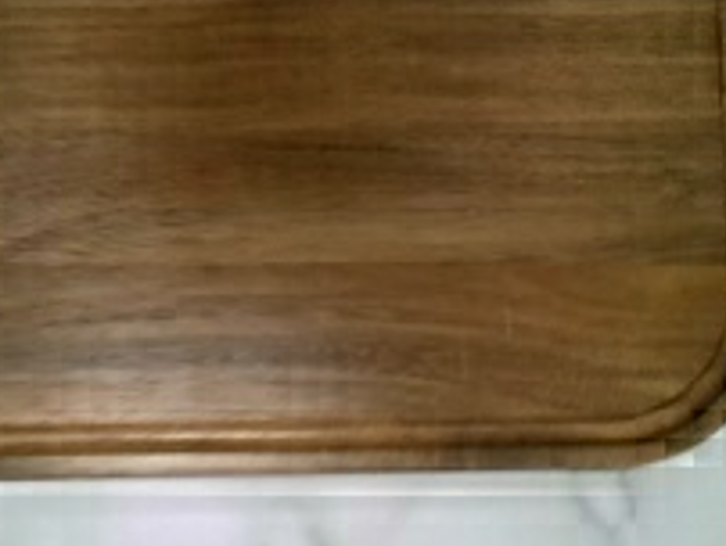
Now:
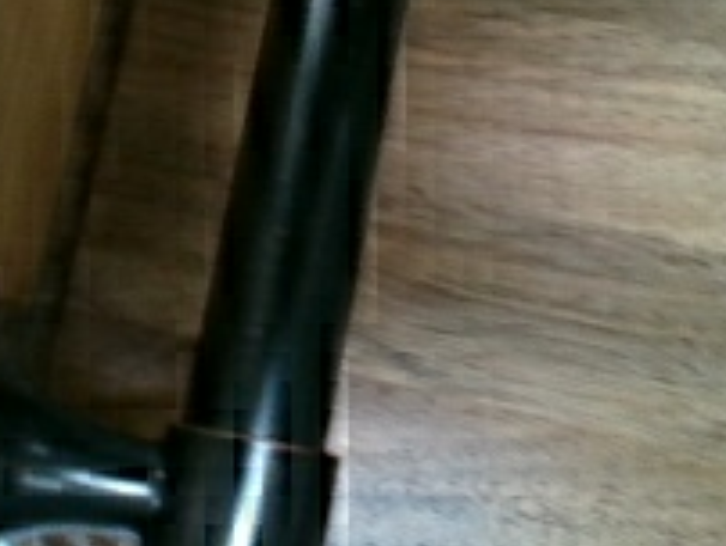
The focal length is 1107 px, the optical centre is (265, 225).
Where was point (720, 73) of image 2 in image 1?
out of view
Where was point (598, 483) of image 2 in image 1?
out of view
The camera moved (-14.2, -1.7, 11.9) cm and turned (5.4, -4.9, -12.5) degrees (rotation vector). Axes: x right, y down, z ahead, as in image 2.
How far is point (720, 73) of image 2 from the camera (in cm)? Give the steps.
Match in image 1: out of view, so can't triangulate
Depth ~ 23.9 cm
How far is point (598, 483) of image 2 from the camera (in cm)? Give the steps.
Match in image 1: out of view, so can't triangulate
Depth ~ 22.2 cm
